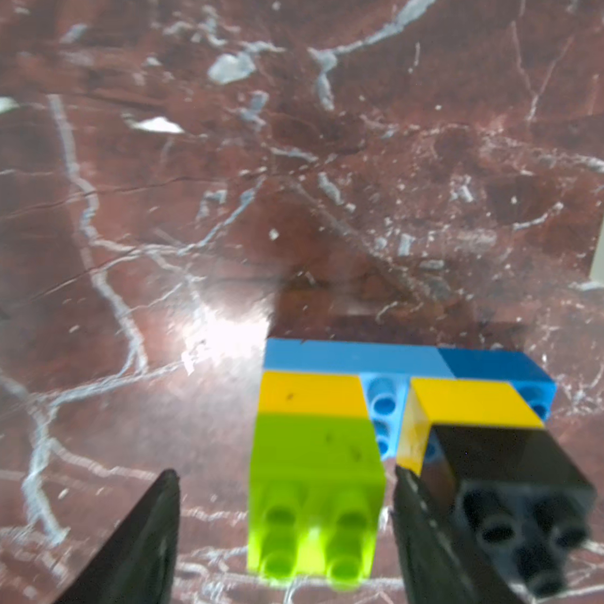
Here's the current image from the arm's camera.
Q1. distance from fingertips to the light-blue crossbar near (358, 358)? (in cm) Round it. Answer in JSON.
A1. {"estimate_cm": 5}

